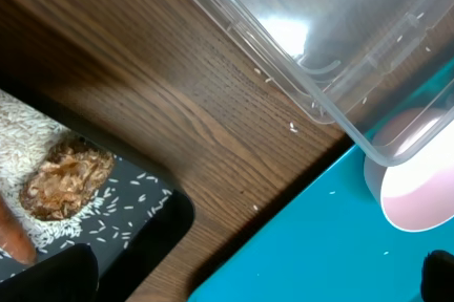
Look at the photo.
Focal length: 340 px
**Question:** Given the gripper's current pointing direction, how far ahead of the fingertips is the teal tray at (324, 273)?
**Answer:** ~8.0 in

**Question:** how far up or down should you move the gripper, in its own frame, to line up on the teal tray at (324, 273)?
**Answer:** Down by 8.8 in

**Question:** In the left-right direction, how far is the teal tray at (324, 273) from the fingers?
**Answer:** Right by 2.8 in

